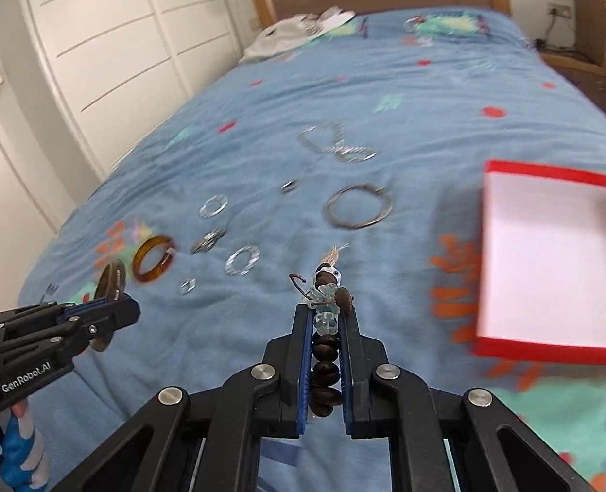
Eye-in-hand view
Say the depth of the point at (445,417).
Answer:
I'd say 2.4 in.
What is the depth value of the point at (414,203)?
Answer:
I'd estimate 11.9 in.
Looking at this photo, what's the depth of the point at (208,92)?
Answer:
Approximately 41.7 in.
Tell me whether the point at (149,230) is closer to the camera than the point at (401,98). True or false?
Answer:
true
Tell me the distance from the viewpoint to the point at (345,440).
Answer:
6.9 in from the camera.
